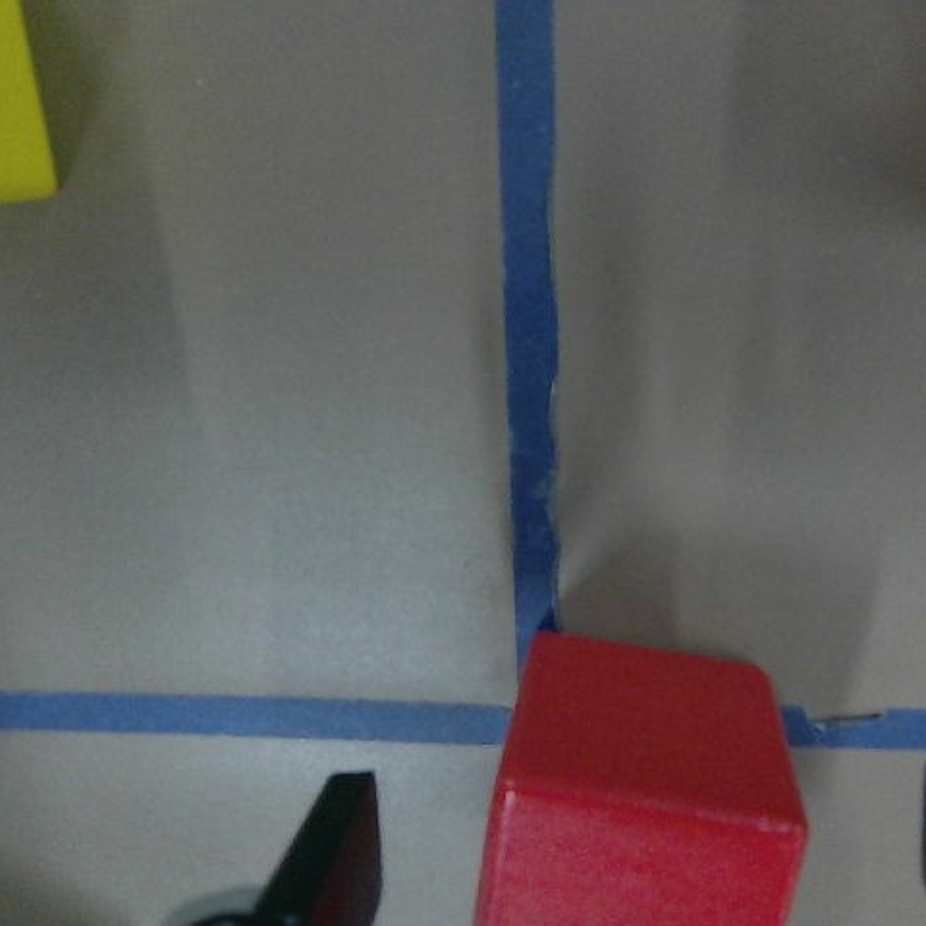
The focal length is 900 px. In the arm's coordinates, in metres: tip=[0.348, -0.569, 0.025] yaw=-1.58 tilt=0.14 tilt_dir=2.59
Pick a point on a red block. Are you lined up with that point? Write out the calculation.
Red block: at (649, 805)
Where the gripper would land: (645, 788)
Error right in the image ≈ 0.001 m
Error up in the image ≈ 0.009 m
Image right, in the arm's axes = (cos(yaw), sin(yaw)) = (cos(-1.58), sin(-1.58)) = (-0.009, -1.000)
Image up, in the arm's axes = (-sin(yaw), cos(yaw)) = (1.000, -0.009)
Move = error right × image right + error up × image up = 0.001 × (-0.009, -1.000) + 0.009 × (1.000, -0.009) = (0.009, -0.001) m
New position = tip + move = (0.348, -0.569) + (0.009, -0.001) = (0.357, -0.570) m
Length of the move = √(0.009² + (-0.001)²) = 0.009 m
Lined up (within 0.02 m)? 0.009 < 0.02, so yes
